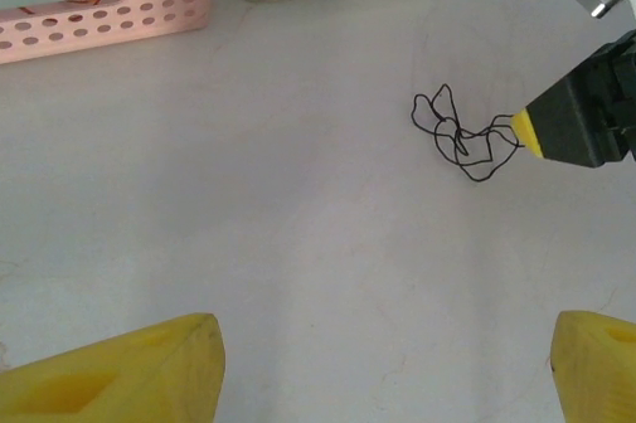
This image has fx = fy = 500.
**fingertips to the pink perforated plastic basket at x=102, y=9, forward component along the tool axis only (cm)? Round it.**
26

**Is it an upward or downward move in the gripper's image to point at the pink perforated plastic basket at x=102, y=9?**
up

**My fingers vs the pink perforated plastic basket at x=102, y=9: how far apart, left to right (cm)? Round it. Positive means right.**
-18

